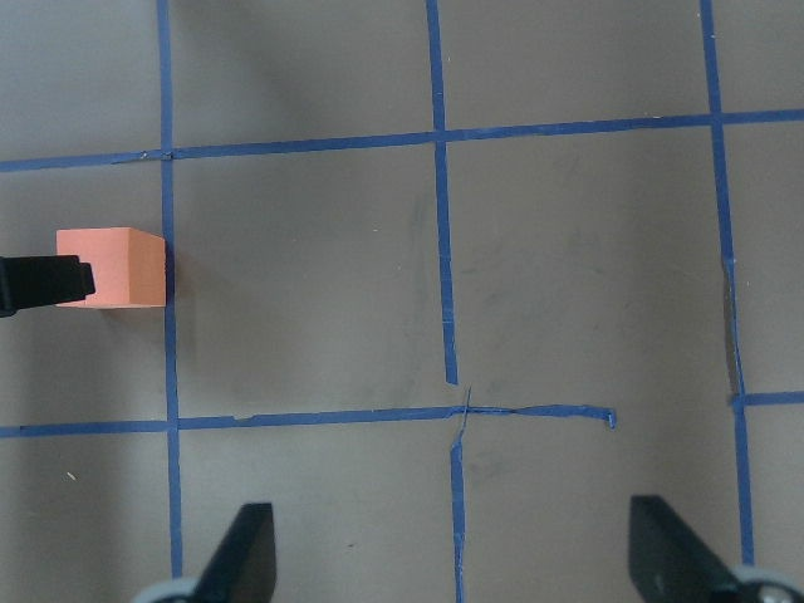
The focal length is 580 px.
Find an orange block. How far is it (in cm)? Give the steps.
Location: (123, 256)
Edges: (111, 228), (111, 307)
Size in pixels = 307 - 228 = 79 px
True size ≈ 6.2 cm
Depth = focal length * true size / size in pixels = 580 * 6.2 / 79 = 45.5 cm
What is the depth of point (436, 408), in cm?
50.1
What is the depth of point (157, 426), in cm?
51.2
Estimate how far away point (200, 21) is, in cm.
52.4
